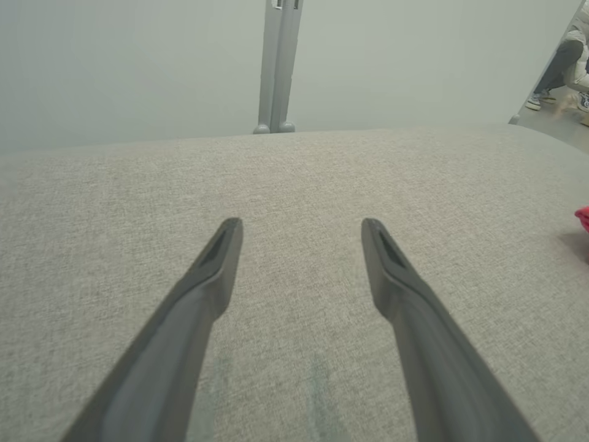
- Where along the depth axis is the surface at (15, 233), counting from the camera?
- Around 0.183 m.
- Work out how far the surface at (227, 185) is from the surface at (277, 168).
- Roughly 0.055 m in a straight line.
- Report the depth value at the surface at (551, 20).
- Close to 0.834 m.
